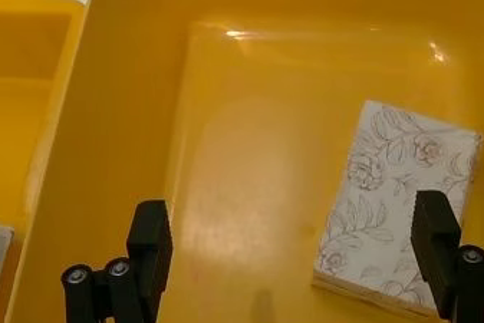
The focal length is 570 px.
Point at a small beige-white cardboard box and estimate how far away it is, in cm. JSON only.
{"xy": [397, 193], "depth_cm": 28.9}
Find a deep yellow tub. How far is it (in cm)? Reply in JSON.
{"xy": [111, 72], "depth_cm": 26.5}
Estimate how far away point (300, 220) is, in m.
0.312
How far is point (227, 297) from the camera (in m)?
0.297
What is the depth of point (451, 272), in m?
0.153
